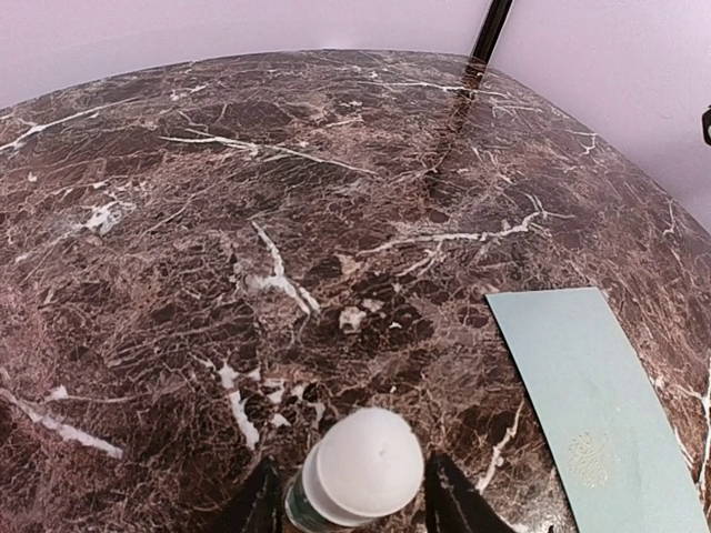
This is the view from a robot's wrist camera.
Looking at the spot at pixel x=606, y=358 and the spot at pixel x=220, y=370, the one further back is the spot at pixel x=606, y=358.
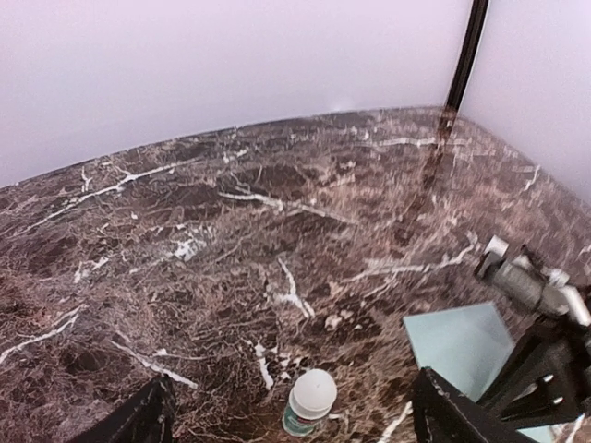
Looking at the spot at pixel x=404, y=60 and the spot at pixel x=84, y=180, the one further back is the spot at pixel x=404, y=60.
